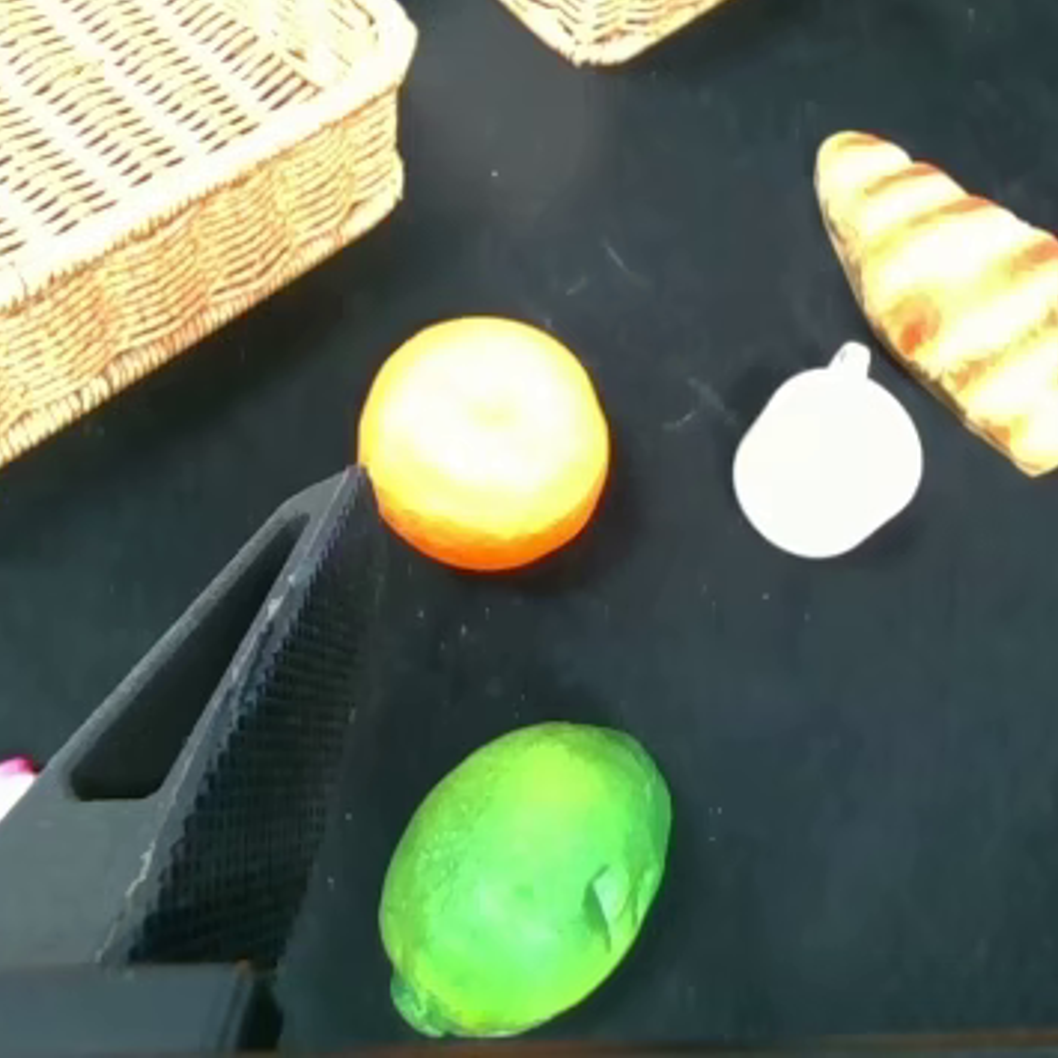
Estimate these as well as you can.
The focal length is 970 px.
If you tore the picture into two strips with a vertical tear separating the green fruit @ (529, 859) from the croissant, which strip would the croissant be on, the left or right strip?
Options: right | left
right
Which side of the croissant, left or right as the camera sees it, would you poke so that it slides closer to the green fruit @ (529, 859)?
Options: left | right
right
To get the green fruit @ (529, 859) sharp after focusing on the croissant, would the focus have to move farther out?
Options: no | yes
no
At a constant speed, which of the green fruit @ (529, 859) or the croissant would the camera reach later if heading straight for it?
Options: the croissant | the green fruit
the croissant
